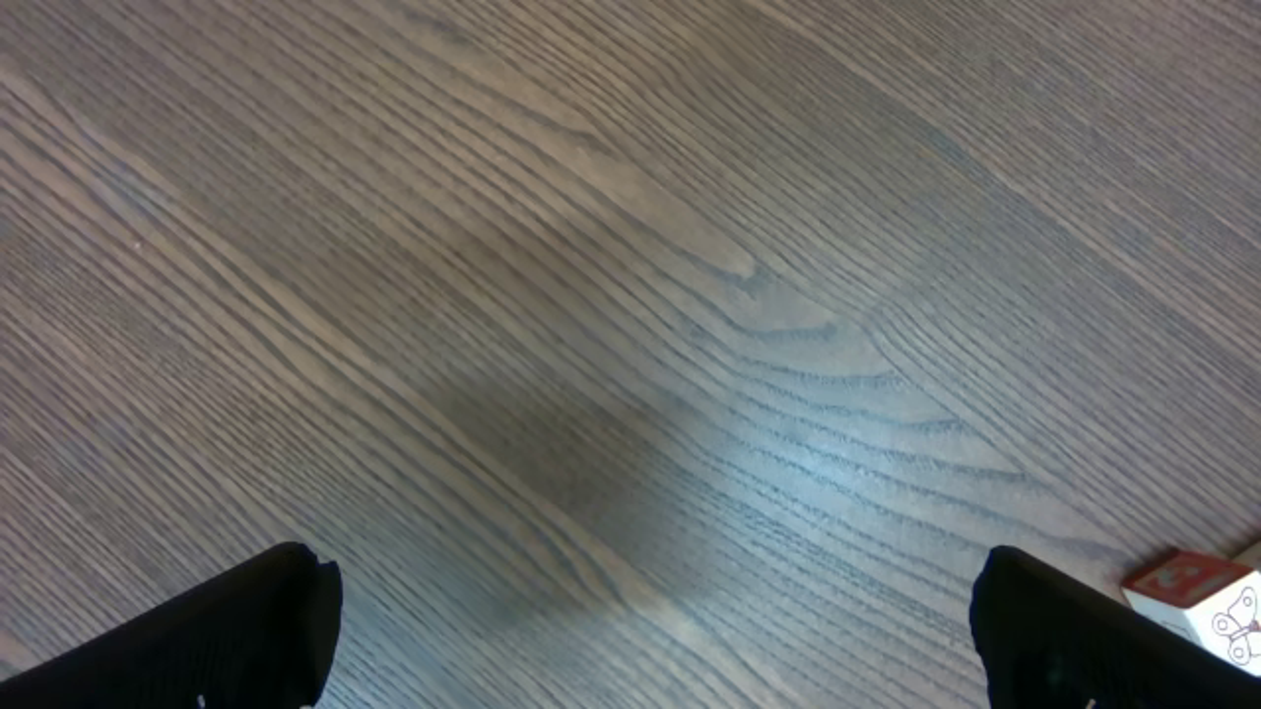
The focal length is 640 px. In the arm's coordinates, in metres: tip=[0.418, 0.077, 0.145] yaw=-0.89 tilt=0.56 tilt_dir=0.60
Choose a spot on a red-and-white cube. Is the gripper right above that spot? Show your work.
Red-and-white cube: pixel (1193, 591)
Where the gripper would land: (610, 482)
Gap right in the picture ≈ 0.205 m
Gap up in the picture ≈ -0.035 m
Picture right, in the arm's axes = (cos(yaw), sin(yaw)) = (cos(-0.89), sin(-0.89)) = (0.629, -0.777)
Picture up, in the arm's axes = (-sin(yaw), cos(yaw)) = (0.777, 0.629)
Move = gap right × picture right + gap up × picture up = 0.205 × (0.629, -0.777) + (-0.035) × (0.777, 0.629) = (0.102, -0.181) m
New position = tip + move = (0.418, 0.077) + (0.102, -0.181) = (0.520, -0.104) m
Length of the move = √(0.102² + (-0.181)²) = 0.208 m
Lined up (within 0.02 m)? 0.208 ≥ 0.02, so no
